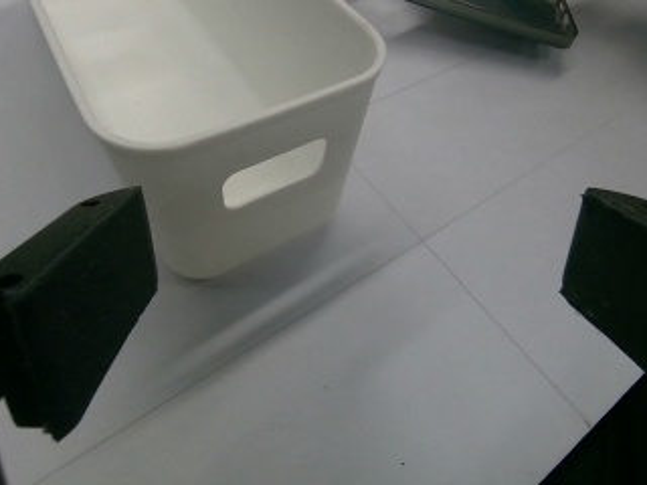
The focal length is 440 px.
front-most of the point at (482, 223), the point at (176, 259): The point at (176, 259)
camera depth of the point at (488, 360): 19.1 cm
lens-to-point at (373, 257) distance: 21.4 cm
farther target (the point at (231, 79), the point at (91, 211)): The point at (231, 79)
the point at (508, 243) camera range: 22.5 cm
